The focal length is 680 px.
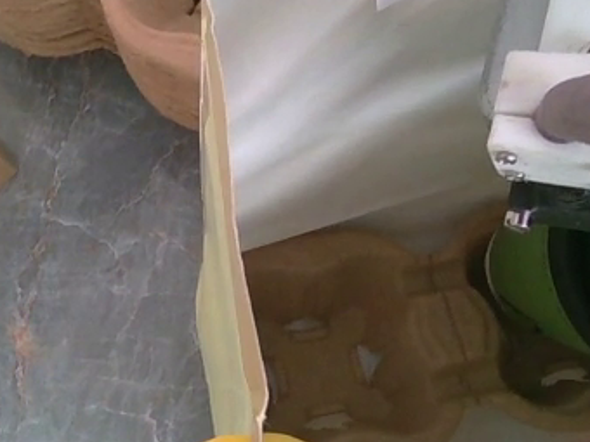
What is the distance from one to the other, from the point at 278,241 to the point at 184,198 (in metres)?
0.070

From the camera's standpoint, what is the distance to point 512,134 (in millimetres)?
117

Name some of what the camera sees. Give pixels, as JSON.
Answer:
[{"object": "paper bag", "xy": [356, 91]}]

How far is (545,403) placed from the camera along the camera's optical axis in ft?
1.025

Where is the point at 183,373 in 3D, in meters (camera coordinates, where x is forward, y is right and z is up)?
(0.330, -0.055, -0.074)

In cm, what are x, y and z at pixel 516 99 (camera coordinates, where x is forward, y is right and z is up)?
(11.8, 3.7, 2.1)

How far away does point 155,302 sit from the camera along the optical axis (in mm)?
335

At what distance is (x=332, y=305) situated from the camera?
325 mm

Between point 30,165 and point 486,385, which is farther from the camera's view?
point 30,165

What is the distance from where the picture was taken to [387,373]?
315 millimetres

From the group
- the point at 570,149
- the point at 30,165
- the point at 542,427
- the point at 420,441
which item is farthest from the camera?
the point at 30,165

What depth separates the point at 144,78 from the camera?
10.85 inches

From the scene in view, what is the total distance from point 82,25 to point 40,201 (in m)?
0.098

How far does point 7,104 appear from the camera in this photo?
0.346 meters

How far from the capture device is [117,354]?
328 millimetres

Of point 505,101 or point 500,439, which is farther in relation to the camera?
point 500,439

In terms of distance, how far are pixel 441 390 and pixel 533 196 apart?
180 millimetres
